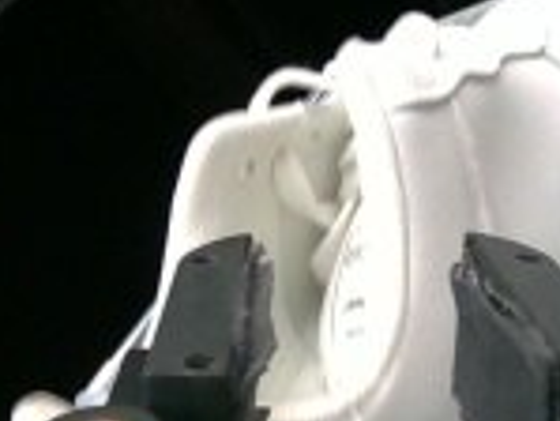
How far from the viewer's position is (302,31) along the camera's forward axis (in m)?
1.458

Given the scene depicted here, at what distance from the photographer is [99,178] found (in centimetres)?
127.2

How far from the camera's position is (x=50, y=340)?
47.62 inches

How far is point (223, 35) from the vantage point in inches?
56.05

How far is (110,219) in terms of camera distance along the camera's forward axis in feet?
4.194

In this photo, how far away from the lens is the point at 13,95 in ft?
3.920

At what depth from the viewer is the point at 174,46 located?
1.367 metres

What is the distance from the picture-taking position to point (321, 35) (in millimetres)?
1471
